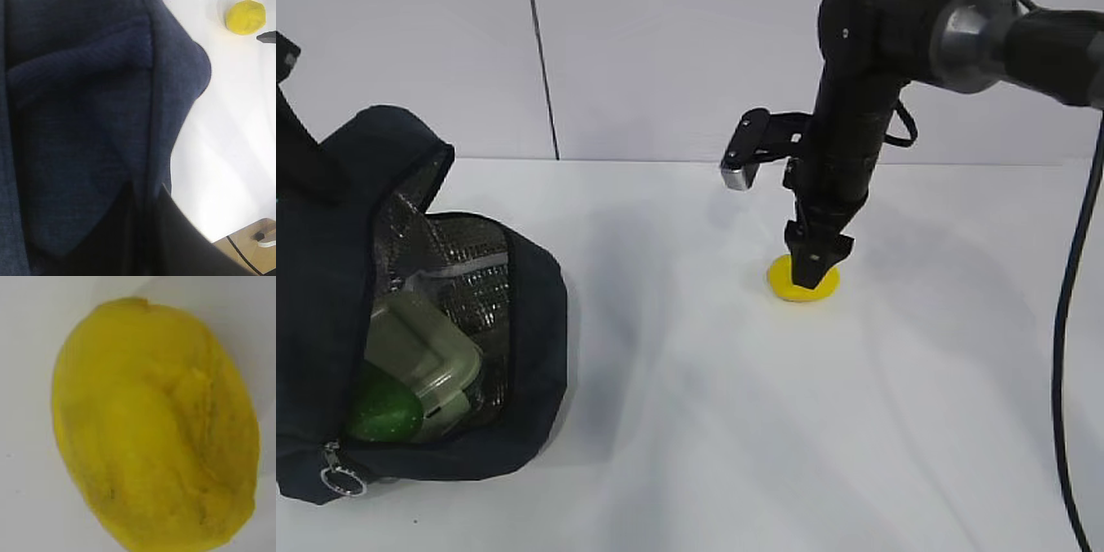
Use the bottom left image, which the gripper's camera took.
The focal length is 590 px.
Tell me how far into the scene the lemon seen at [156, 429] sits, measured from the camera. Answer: Looks like 0.145 meters.
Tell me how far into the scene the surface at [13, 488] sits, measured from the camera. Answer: Looks like 0.190 meters.
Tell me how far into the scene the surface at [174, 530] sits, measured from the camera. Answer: Looks like 0.153 meters.
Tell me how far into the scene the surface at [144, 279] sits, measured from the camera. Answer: Looks like 0.168 meters.
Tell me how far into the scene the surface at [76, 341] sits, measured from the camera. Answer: Looks like 0.159 meters.
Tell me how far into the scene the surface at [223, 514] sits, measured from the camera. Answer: Looks like 0.157 meters.
